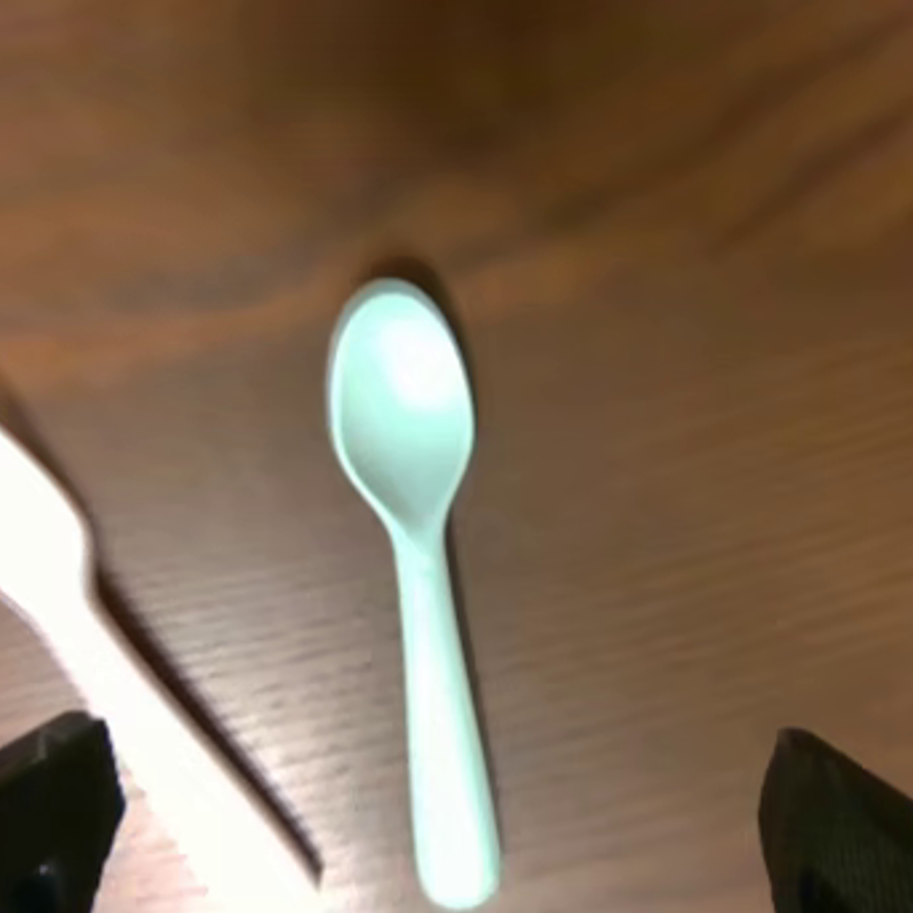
If some code reports x(the mint spoon at pixel <415, 535>) > x(the white fork at pixel <38, 577>) for this photo, which way across the image, left or right, does its x-axis run? right
Measured horizontally, which is nearer the right border of the photo: the white fork at pixel <38, 577> or the mint spoon at pixel <415, 535>? the mint spoon
